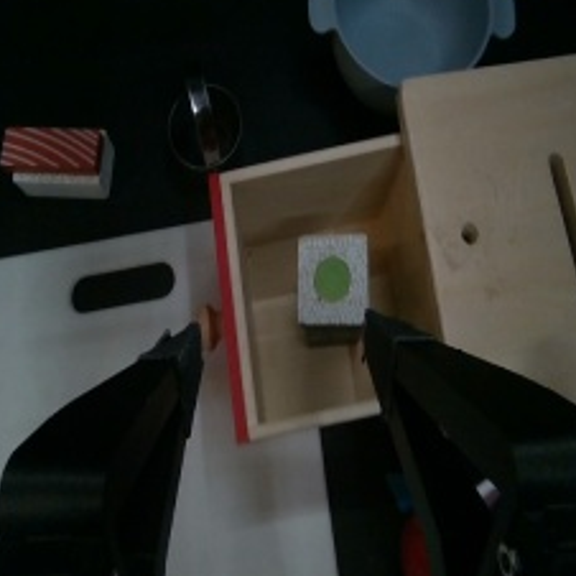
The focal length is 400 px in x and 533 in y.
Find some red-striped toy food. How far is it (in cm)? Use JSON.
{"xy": [57, 156], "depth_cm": 29.7}
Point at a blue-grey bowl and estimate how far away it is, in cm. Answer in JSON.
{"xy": [414, 19], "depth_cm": 34.5}
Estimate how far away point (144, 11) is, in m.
0.348
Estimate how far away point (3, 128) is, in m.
0.325
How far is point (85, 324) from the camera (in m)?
0.296
